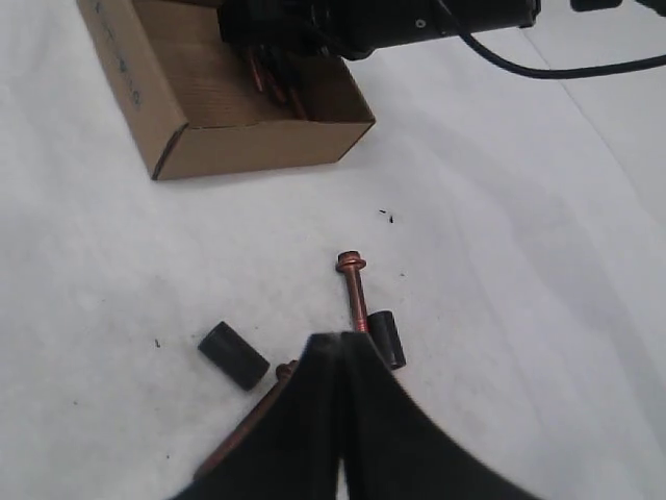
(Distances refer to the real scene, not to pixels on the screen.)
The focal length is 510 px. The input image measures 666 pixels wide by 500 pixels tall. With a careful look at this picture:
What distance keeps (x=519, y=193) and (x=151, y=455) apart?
1.401ft

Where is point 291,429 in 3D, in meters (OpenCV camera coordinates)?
(-0.006, 0.030, 0.077)

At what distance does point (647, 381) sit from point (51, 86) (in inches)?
20.85

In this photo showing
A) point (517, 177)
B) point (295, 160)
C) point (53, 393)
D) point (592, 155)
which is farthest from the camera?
point (592, 155)

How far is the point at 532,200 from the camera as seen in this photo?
533mm

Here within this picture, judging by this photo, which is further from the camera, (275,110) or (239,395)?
(275,110)

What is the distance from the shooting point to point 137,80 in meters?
0.28

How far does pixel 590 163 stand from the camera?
2.177 feet

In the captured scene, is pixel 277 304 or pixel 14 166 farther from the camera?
pixel 277 304

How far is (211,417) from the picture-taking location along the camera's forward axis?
247 millimetres

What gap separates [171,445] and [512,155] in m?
0.46

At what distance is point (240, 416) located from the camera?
0.26 meters

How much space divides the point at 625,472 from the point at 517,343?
0.413ft

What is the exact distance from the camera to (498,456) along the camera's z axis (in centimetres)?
33.5

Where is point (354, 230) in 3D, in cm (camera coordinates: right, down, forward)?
(1.5, 0.2, 36.7)

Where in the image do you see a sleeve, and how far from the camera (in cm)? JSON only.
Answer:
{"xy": [387, 340], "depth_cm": 31.4}

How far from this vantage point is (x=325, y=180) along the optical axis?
1.233 feet

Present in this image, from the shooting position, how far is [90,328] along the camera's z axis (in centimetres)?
23.6
